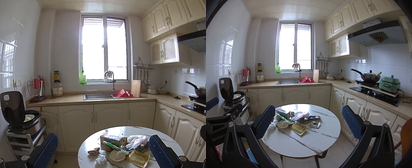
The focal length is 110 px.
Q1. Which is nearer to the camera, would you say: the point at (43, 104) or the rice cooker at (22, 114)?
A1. The rice cooker at (22, 114)

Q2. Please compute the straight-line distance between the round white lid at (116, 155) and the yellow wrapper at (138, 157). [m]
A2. About 0.111 metres

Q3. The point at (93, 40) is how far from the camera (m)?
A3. About 2.032 metres

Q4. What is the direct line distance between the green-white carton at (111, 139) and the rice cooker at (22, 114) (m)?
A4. About 0.756 metres

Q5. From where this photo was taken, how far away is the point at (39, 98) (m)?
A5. About 1.354 metres

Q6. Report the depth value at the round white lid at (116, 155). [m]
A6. About 0.471 metres

